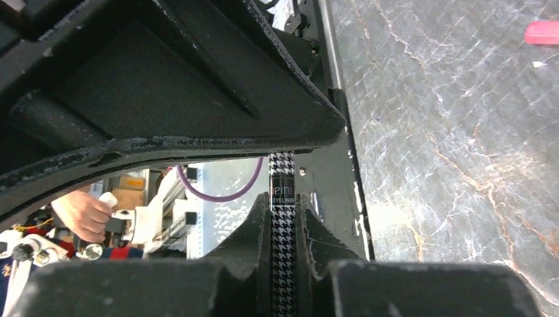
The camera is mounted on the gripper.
1. Could you figure out which of the spot at pixel (509, 171) and the spot at pixel (32, 157) is farther away?
I'd go with the spot at pixel (509, 171).
2. The spot at pixel (320, 23) — depth (cm)?
39.8 cm from the camera.
3. Distance between the spot at pixel (320, 23) and the spot at pixel (401, 40) please
Give it in cm.
~13.9 cm
4. Does the camera see the spot at pixel (208, 122) from a shorter distance than the spot at pixel (74, 146)?
no
5. Could you tell me how far apart the spot at pixel (509, 171) and the spot at pixel (65, 39) really are (cm)?
That's roughly 23.1 cm.
